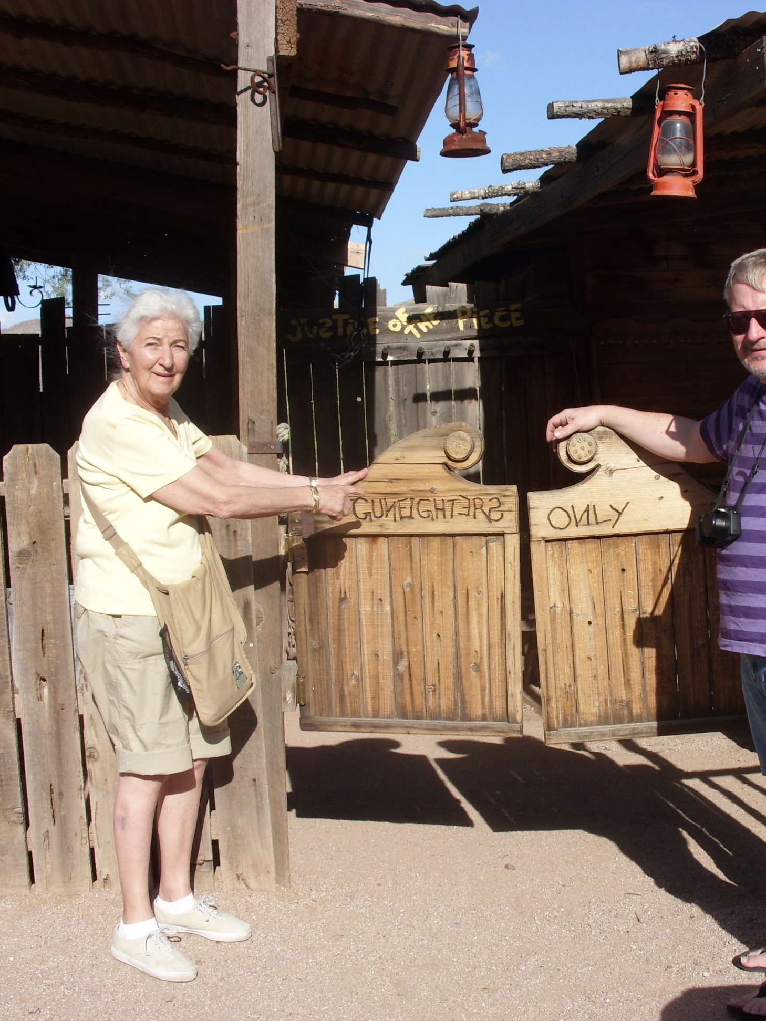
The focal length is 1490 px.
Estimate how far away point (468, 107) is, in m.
3.817
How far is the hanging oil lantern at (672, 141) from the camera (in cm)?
375.0
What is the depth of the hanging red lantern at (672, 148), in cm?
375.0
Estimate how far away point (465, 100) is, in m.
3.817
